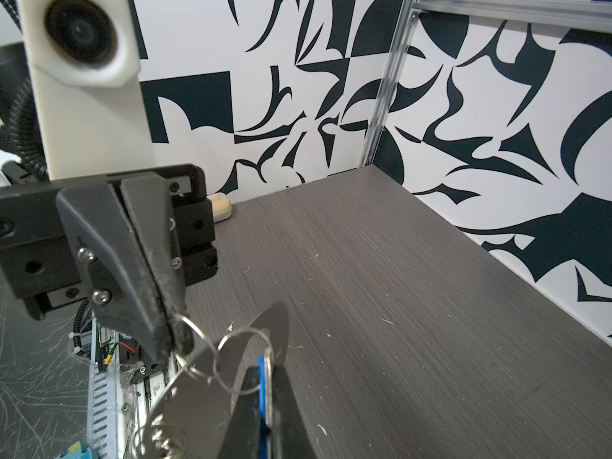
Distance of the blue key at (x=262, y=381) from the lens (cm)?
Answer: ~8.1 cm
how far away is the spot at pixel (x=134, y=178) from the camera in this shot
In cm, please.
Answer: ~11.1 cm
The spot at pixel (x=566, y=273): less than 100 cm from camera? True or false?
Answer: True
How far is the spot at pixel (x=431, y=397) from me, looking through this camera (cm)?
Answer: ~43.0 cm
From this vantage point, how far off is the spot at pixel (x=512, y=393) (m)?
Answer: ~0.458 m
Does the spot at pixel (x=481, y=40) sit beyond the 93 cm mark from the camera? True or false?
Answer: False
